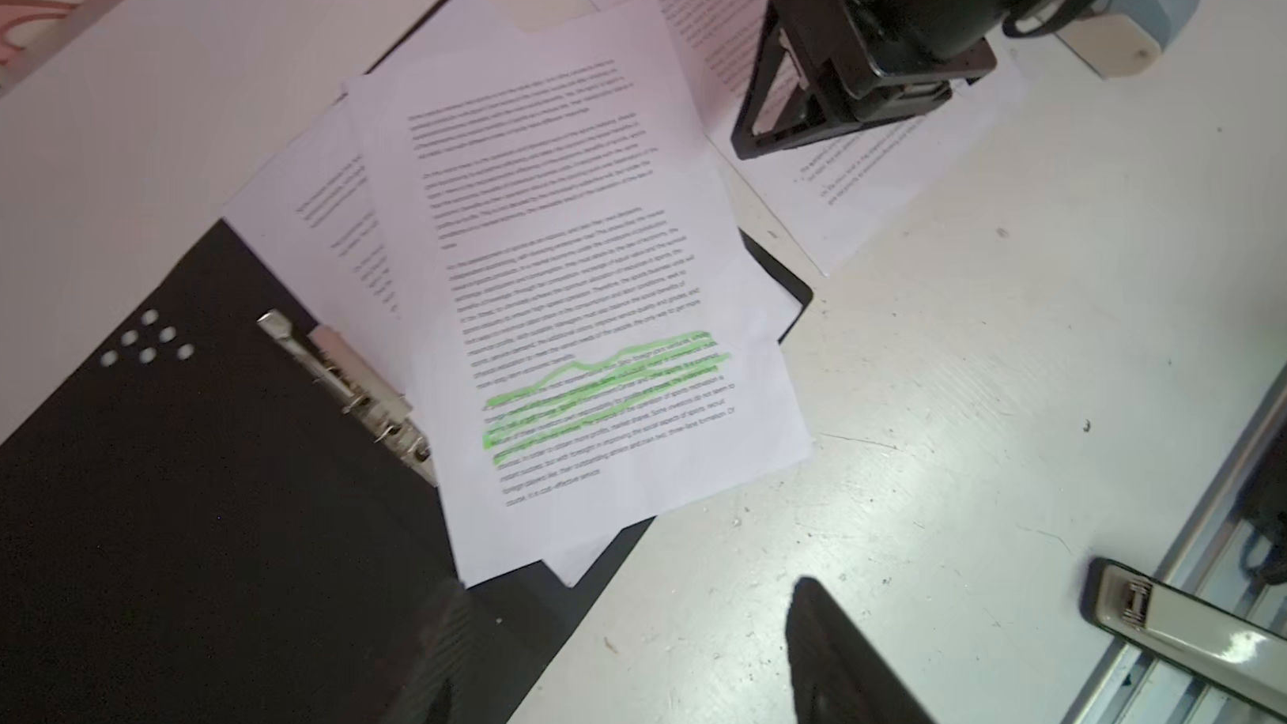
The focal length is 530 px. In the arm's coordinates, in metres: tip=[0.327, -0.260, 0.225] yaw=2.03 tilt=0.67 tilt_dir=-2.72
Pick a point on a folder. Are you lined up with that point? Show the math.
Folder: pixel (102, 547)
Going straight down, the gripper lands at: (601, 493)
Error right in the image ≈ -0.275 m
Error up in the image ≈ -0.026 m
Image right, in the arm's axes = (cos(yaw), sin(yaw)) = (cos(2.03), sin(2.03)) = (-0.443, 0.896)
Image up, in the arm's axes = (-sin(yaw), cos(yaw)) = (-0.896, -0.443)
Move = error right × image right + error up × image up = -0.275 × (-0.443, 0.896) + (-0.026) × (-0.896, -0.443) = (0.145, -0.235) m
Goal = tip + move = (0.327, -0.260) + (0.145, -0.235) = (0.472, -0.495) m
Length of the move = √(0.145² + (-0.235)²) = 0.276 m
Lined up (within 0.02 m)? 0.276 ≥ 0.02, so no
